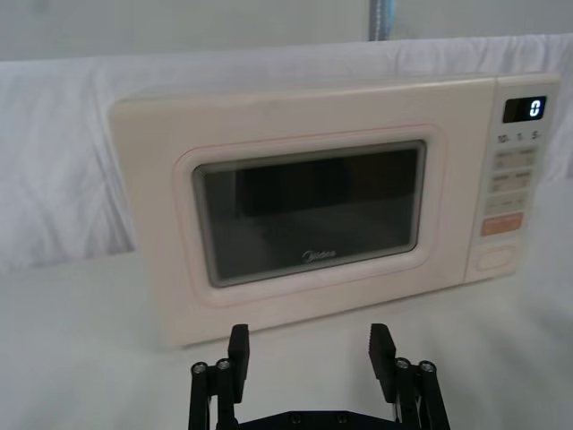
| microwave door in view | yes |
| depth of point <451, 91> | 32.9 cm |
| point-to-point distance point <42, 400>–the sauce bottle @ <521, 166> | not in this picture |
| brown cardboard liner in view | no |
